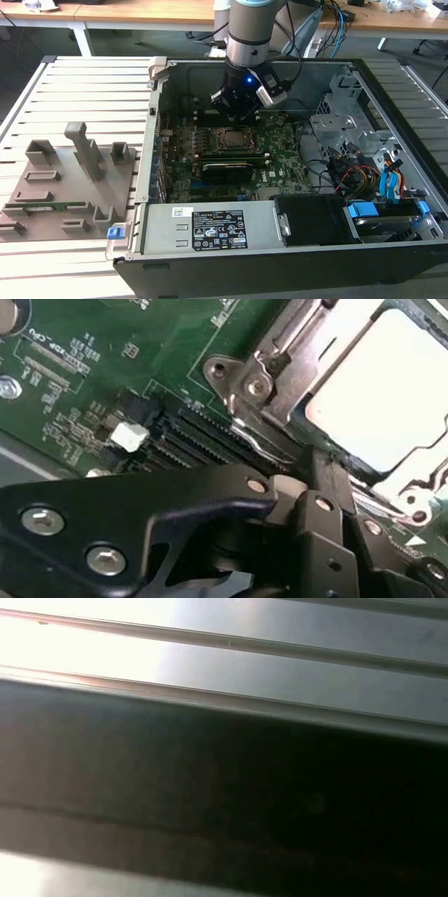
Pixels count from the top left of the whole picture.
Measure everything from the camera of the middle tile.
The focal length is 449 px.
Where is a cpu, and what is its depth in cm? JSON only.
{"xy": [401, 386], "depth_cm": 14.4}
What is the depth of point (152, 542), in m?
0.09
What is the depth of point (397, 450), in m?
0.16
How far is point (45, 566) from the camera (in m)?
0.07
